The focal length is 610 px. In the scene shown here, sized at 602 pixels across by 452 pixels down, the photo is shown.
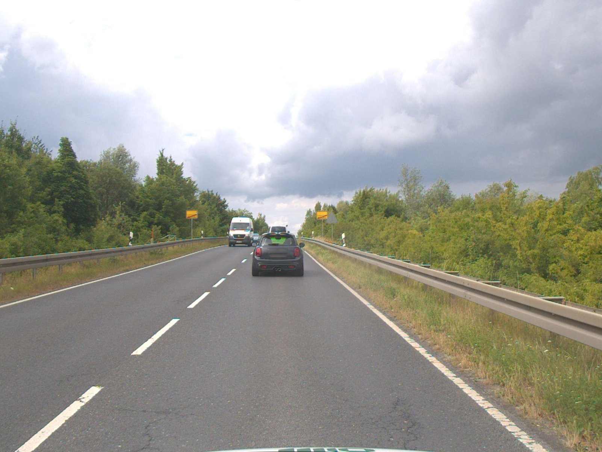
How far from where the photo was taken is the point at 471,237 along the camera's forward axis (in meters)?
15.8

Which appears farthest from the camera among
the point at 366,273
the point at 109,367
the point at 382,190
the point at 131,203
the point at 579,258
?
the point at 382,190

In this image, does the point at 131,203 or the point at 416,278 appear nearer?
the point at 416,278

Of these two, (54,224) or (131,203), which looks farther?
(131,203)

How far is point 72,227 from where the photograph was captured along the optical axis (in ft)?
93.7

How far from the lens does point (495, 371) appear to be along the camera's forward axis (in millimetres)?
6252

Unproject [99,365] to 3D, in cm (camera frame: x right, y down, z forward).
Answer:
(-224, 148, 675)

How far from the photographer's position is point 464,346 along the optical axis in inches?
303

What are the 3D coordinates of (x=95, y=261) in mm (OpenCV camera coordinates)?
(-7402, 1217, 21788)

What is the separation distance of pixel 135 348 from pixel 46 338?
1.50 metres

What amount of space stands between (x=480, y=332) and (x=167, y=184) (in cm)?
5218

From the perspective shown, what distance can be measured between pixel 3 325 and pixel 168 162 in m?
53.9

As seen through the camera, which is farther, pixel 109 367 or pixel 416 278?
pixel 416 278

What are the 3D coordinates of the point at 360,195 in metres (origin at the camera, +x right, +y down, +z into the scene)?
(5.97, -2.90, 60.91)

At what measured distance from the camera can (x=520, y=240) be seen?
13.9m

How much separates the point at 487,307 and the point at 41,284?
36.2 ft

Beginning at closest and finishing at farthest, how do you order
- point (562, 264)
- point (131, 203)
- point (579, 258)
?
point (562, 264)
point (579, 258)
point (131, 203)

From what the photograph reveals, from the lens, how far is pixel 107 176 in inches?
2229

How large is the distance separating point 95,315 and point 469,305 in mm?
6529

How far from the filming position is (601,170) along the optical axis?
159 feet

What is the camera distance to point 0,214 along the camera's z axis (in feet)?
72.4

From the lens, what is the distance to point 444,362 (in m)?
7.03

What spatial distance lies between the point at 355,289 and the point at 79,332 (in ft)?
27.3
